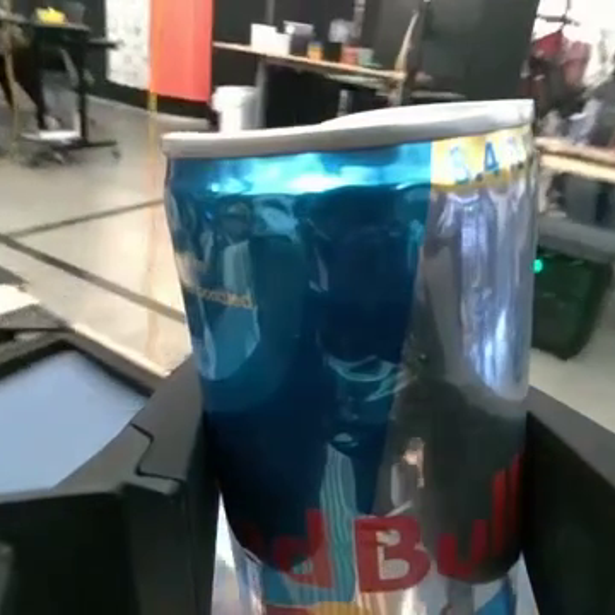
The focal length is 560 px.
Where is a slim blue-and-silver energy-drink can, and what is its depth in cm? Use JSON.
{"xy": [352, 221], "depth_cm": 6.4}
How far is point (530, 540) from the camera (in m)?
0.086
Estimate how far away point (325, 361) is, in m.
0.070
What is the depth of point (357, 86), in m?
3.538
